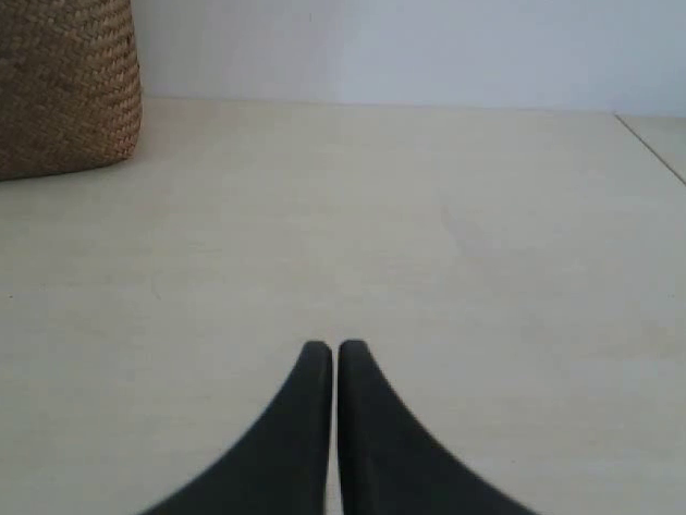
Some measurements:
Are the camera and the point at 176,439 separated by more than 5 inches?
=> yes
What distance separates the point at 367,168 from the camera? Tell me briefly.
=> Looks like 20.9 inches.
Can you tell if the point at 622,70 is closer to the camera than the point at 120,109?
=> no
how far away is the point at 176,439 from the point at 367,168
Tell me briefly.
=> Close to 12.7 inches.
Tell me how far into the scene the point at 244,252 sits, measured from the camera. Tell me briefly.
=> I'd estimate 16.5 inches.
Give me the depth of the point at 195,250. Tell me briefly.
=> The point at 195,250 sits about 16.5 inches away.
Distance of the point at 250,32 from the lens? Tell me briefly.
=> The depth is 23.4 inches.
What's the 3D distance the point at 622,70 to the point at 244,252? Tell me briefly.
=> I get 19.8 inches.
